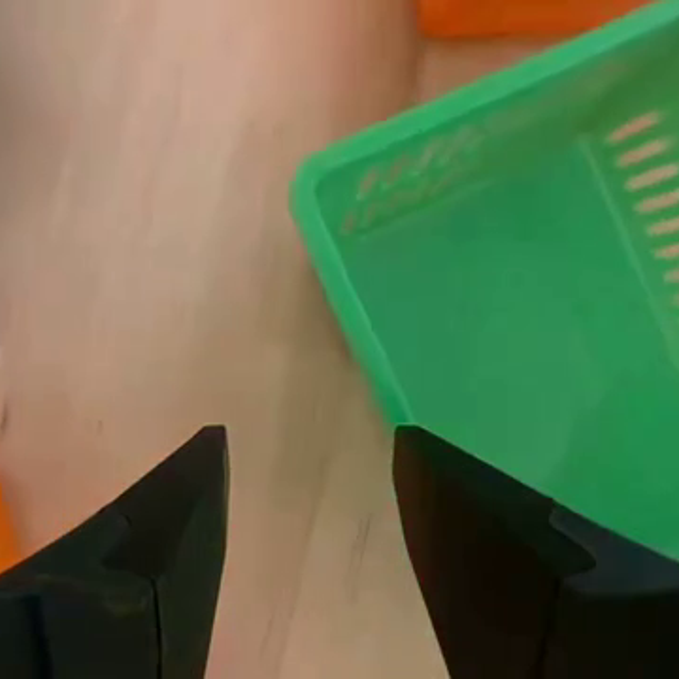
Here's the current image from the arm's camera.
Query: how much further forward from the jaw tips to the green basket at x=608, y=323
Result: For the fingertips to be even with the green basket at x=608, y=323, the arm must advance 0.072 m.
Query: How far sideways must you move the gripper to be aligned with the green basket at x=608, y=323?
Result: Centering the tool tip on the green basket at x=608, y=323 calls for a sideways translation of 0.089 m to the right.
